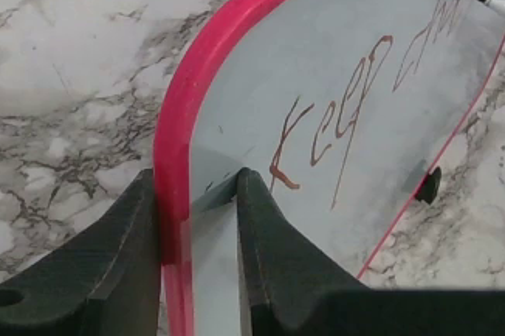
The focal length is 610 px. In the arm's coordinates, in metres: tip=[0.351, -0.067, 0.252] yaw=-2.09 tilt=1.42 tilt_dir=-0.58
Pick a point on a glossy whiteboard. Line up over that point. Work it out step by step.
Glossy whiteboard: pixel (332, 81)
Where the gripper would land: (200, 184)
Gap right in the image ≈ 0.038 m
Gap up in the image ≈ 0.037 m
Image right, in the arm's axes = (cos(yaw), sin(yaw)) = (cos(-2.09), sin(-2.09)) = (-0.496, -0.868)
Image up, in the arm's axes = (-sin(yaw), cos(yaw)) = (0.868, -0.496)
Move = gap right × image right + gap up × image up = 0.038 × (-0.496, -0.868) + 0.037 × (0.868, -0.496) = (0.013, -0.051) m
Target = tip + move = (0.351, -0.067) + (0.013, -0.051) = (0.364, -0.118) m
Length of the move = √(0.013² + (-0.051)²) = 0.053 m
Lined up to begin with (within 0.02 m)? 0.053 ≥ 0.02, so no
